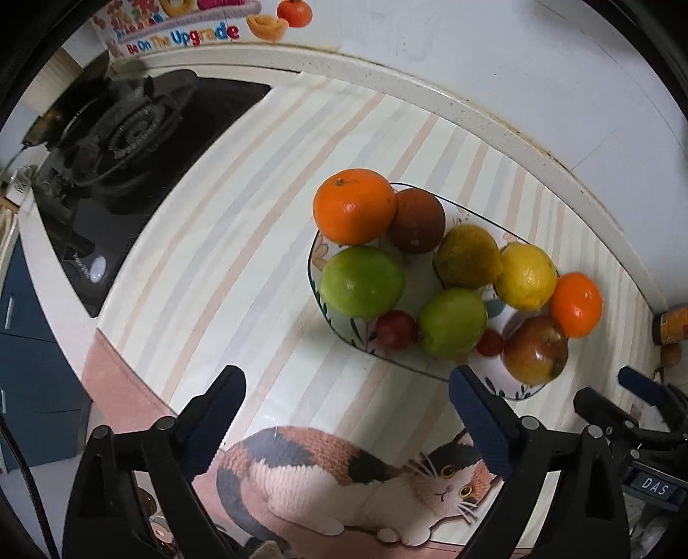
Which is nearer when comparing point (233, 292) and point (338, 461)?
point (338, 461)

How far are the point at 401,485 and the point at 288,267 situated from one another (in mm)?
235

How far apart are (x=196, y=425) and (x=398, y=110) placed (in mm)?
384

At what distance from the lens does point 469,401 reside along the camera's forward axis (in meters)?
0.090

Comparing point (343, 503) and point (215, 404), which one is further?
point (343, 503)

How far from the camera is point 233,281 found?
0.763 feet

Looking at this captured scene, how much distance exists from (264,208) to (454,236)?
18.2cm

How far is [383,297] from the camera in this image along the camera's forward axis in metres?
0.182

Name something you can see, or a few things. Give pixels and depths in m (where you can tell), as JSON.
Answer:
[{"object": "decorated plate", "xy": [316, 254], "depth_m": 0.213}, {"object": "pale raised lip", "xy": [430, 92], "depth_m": 0.262}, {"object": "bright sticker", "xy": [185, 36]}, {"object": "calico cat", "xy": [366, 477], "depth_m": 0.198}, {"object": "white wall", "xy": [494, 38]}, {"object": "black glass gas hob", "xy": [128, 142]}]

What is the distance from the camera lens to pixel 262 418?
0.207 m

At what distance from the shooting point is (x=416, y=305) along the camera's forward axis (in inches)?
8.97

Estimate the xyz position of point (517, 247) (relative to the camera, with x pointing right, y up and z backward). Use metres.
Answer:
(0.154, 0.040, -0.198)

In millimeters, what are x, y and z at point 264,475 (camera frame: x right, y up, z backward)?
(-76, -171, -194)

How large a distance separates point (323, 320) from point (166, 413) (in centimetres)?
19.1

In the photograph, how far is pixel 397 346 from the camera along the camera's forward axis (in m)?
0.193

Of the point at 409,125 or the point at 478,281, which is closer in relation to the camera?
the point at 478,281

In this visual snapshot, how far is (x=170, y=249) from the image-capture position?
0.237 m

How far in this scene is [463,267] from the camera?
18.9 centimetres
